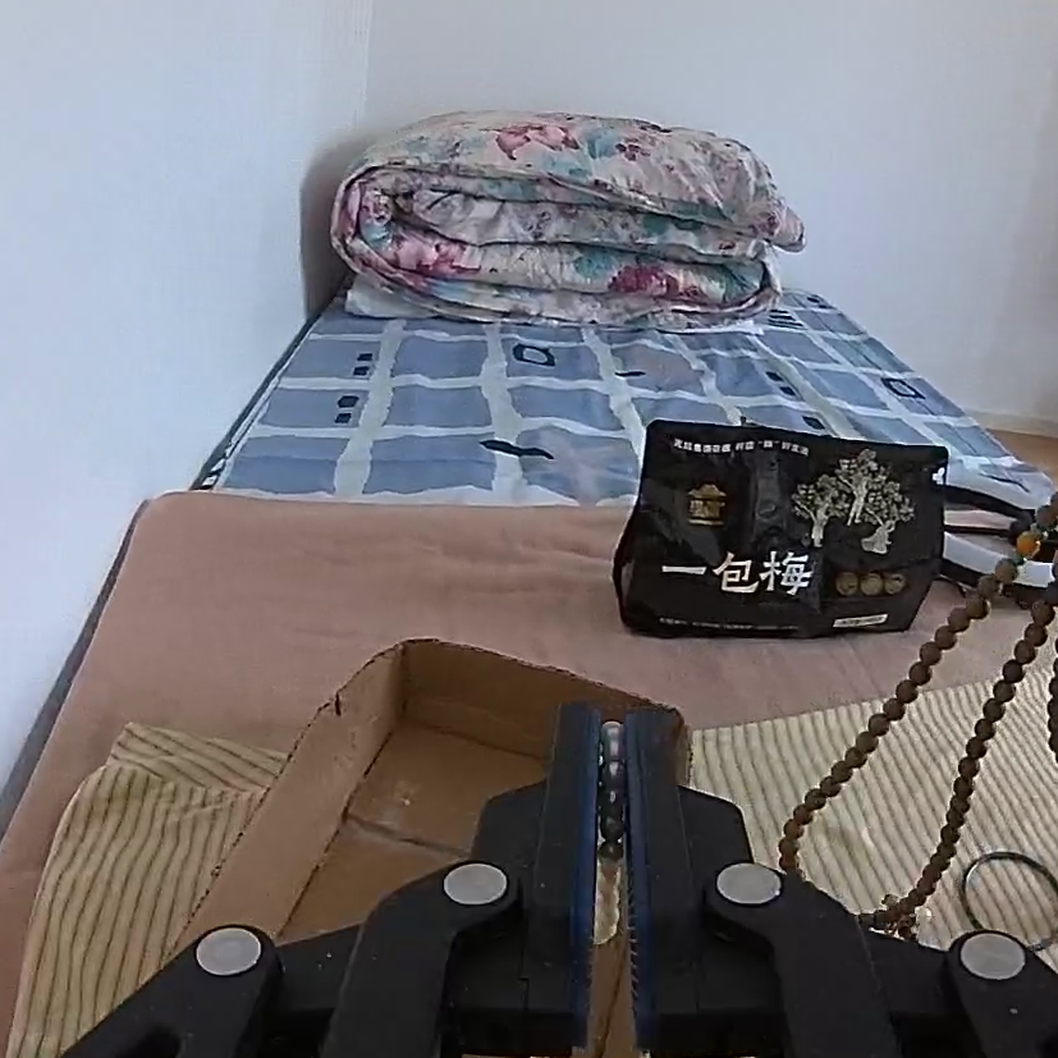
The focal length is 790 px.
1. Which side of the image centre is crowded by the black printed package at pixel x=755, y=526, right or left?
right
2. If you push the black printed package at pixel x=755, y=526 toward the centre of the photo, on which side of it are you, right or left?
right
